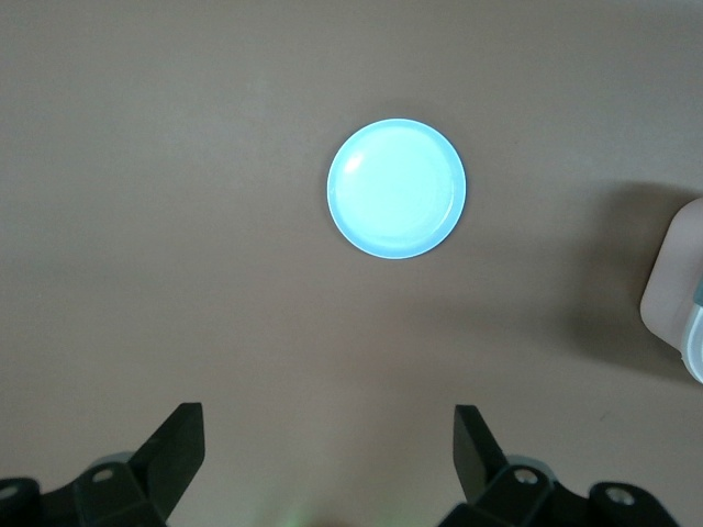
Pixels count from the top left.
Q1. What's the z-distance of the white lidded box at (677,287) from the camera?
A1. 19.8 inches

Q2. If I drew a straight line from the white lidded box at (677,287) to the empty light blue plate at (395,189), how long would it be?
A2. 14.2 inches

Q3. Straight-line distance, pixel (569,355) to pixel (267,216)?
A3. 18.8 inches

